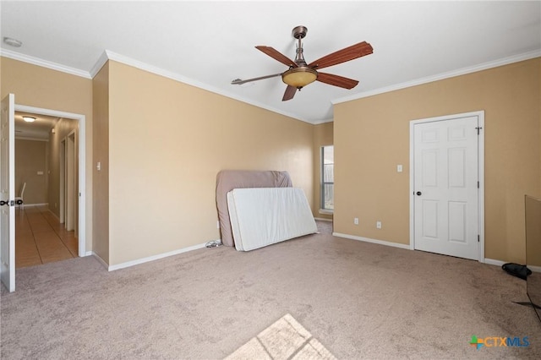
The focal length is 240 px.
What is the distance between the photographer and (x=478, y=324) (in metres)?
1.94

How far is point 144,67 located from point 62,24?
36.9 inches

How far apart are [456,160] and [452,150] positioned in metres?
0.17

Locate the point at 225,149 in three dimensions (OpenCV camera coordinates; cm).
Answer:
(-82, -56, 442)

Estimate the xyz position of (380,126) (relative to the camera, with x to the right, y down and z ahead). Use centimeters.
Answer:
(193, -94, 427)

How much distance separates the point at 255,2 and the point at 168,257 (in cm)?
330

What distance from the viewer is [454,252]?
11.7 ft

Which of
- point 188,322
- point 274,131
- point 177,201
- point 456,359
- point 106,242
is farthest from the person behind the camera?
point 274,131

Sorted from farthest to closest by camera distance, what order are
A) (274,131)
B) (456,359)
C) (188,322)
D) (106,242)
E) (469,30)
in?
(274,131)
(106,242)
(469,30)
(188,322)
(456,359)

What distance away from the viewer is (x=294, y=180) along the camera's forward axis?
240 inches

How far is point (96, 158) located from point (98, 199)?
0.57 meters

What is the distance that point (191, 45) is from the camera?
9.39ft

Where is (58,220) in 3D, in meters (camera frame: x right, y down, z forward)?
(-5.40, 1.05, 6.22)

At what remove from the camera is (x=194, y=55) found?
3.10 m

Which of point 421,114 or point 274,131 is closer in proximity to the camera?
point 421,114

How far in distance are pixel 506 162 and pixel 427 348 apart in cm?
290

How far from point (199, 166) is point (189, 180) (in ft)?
0.93

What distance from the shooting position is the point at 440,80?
145 inches

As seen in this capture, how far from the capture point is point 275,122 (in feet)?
18.1

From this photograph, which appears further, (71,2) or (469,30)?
(469,30)

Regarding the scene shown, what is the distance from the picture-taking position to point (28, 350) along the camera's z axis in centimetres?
164

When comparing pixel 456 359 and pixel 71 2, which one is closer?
pixel 456 359

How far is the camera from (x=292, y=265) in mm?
3195
